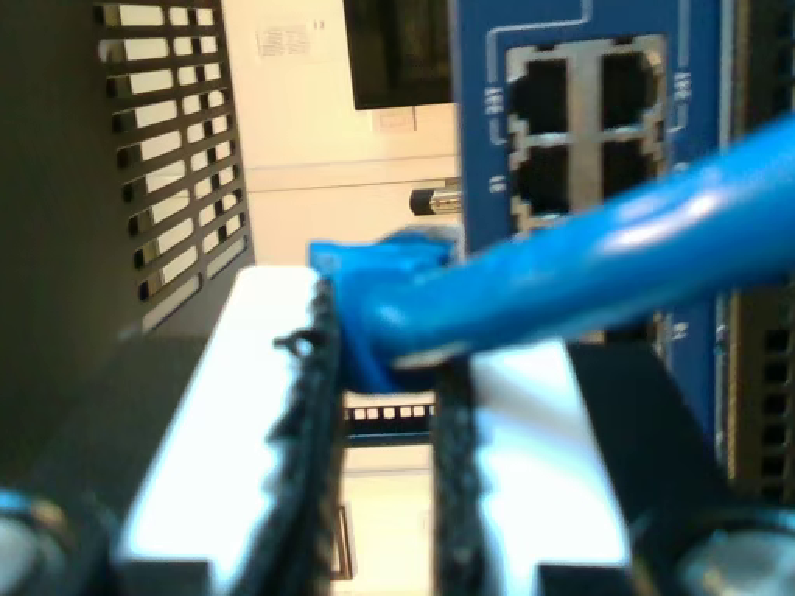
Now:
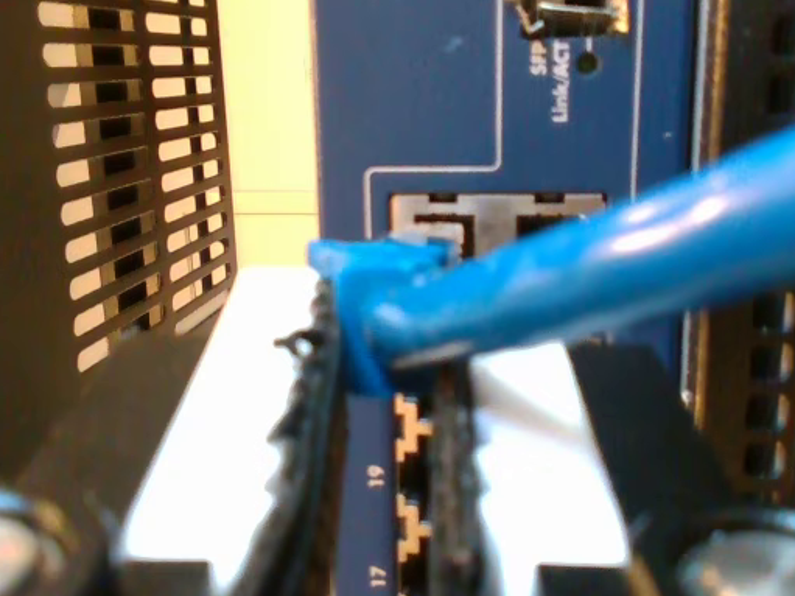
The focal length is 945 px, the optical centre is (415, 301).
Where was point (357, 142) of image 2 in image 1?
[482, 7]
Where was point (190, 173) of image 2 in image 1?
[200, 129]
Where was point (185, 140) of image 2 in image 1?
[195, 97]
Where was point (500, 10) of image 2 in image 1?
out of view
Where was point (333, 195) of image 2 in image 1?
[464, 51]
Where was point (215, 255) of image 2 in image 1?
[228, 207]
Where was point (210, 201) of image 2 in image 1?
[221, 155]
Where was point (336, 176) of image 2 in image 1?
[466, 36]
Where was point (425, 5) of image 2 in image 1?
out of view
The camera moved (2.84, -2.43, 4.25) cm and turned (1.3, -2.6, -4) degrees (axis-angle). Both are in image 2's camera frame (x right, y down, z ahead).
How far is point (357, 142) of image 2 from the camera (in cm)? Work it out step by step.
Match in image 1: (482, 7)
Lens distortion: small
Without the rotation = (482, 7) rotated by (-1.3, 2.6, 4) degrees = (544, 36)
Parallax in x = 544 - 357 = 187 px
Pixels from centre = 544 - 415 = 129 px
Depth = (focal length · move right - pixels from centre · move ahead) / parallax = (945 · 2.84 - 129 · 4.25) / 187 = (2683.8 - 548.25) / 187 = 2135.55 / 187 = 11.4 cm
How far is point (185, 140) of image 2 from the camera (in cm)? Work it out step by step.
Match in image 1: (195, 97)
Lens distortion: small
Without the rotation = (195, 97) rotated by (-1.3, 2.6, 4) degrees = (254, 108)
Parallax in x = 254 - 185 = 69 px
Pixels from centre = 254 - 415 = -161 px
Depth = (focal length · move right - pixels from centre · move ahead) / parallax = (945 · 2.84 - (-161) · 4.25) / 69 = (2683.8 - (-684.25)) / 69 = 3368.05 / 69 = 48.8 cm
